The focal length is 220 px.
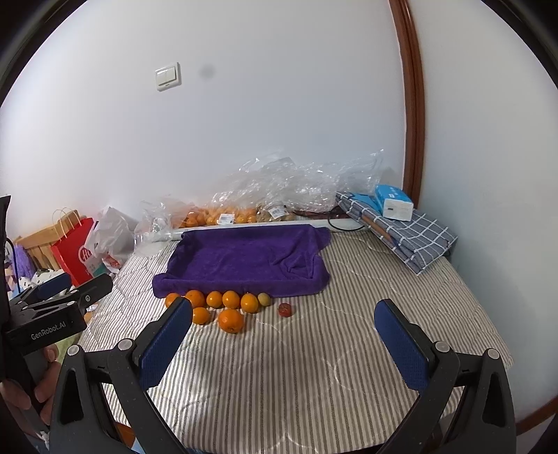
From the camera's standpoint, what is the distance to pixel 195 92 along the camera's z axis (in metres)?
0.525

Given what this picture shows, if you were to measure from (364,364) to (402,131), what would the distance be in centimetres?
72.3

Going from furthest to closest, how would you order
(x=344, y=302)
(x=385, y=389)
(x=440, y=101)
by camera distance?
1. (x=440, y=101)
2. (x=344, y=302)
3. (x=385, y=389)

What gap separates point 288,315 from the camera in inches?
14.11

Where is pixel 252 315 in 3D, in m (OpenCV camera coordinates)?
(-0.055, 0.141, 0.369)

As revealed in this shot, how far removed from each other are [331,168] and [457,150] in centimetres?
39.7

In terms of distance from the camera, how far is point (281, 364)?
28.3 centimetres

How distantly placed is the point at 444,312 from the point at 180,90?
91.6cm

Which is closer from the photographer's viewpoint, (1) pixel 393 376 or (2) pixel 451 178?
(1) pixel 393 376

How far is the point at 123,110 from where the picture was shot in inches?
20.09

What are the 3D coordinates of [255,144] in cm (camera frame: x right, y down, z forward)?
(-8.8, -29.3, 63.2)

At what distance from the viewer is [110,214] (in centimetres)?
57.5

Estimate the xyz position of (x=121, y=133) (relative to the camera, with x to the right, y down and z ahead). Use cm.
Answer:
(-59.3, -38.1, 55.5)

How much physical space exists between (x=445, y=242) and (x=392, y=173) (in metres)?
0.348

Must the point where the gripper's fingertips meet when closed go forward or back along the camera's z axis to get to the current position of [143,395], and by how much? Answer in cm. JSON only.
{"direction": "back", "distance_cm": 8.6}

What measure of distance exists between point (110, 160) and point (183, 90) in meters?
0.403

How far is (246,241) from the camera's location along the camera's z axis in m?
0.562

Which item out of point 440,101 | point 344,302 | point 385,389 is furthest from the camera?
point 440,101

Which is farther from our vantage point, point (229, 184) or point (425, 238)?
point (229, 184)

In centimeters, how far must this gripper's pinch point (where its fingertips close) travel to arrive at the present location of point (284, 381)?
21.3

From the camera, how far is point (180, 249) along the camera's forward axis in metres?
0.499

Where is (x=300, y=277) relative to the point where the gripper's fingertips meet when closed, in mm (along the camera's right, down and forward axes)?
(33, 44, 295)

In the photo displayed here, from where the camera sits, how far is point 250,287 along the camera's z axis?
39.2cm

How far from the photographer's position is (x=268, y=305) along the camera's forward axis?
0.379 meters

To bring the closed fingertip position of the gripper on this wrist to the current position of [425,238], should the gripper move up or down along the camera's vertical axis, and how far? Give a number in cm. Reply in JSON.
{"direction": "up", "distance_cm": 3.5}

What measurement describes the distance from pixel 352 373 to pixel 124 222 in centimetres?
82.5

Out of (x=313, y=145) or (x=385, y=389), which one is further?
(x=313, y=145)
